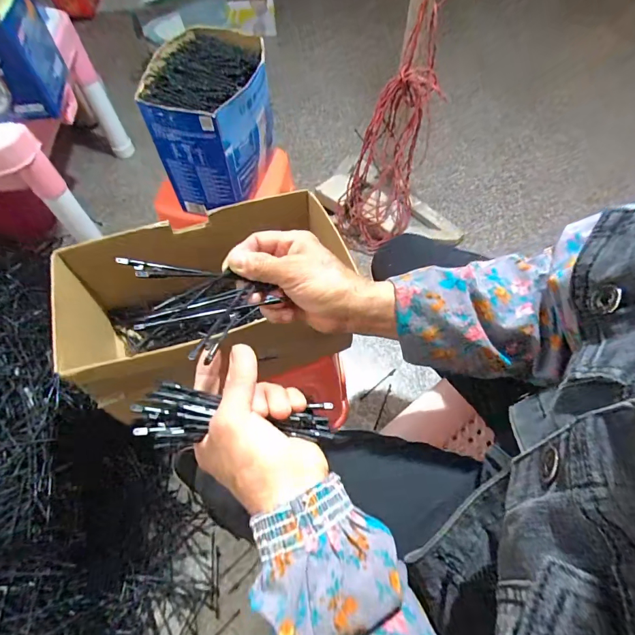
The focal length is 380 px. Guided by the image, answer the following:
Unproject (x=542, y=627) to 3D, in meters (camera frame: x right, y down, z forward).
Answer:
(0.079, 0.109, 0.133)

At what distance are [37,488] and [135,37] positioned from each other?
1.530 meters

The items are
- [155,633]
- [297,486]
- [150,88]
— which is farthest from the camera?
[155,633]

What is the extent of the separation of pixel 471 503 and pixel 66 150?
140.9 centimetres

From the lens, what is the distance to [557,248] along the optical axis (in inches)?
11.96

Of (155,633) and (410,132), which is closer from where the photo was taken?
(155,633)

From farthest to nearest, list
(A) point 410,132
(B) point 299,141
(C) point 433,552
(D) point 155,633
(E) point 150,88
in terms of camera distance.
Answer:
(B) point 299,141, (A) point 410,132, (D) point 155,633, (E) point 150,88, (C) point 433,552

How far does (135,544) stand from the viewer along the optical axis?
71.7 cm

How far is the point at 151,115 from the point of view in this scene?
1.861 feet

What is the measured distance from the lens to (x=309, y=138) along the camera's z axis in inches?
52.42

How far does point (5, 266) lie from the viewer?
1076 mm

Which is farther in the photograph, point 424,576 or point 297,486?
point 424,576

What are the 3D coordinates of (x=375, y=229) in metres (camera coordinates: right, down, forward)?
(0.159, -0.243, 1.046)

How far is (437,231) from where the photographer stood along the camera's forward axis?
110.6cm

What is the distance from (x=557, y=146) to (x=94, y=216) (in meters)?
1.540

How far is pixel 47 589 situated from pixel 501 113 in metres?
1.784

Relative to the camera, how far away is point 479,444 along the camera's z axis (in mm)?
476

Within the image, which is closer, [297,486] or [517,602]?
[517,602]

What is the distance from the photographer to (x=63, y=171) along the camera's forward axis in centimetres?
119.4

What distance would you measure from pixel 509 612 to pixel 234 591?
0.722m

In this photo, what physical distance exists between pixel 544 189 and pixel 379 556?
4.409ft

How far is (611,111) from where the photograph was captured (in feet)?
4.610

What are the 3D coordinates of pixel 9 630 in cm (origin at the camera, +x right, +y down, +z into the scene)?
(-48.1, 49.0, 59.4)
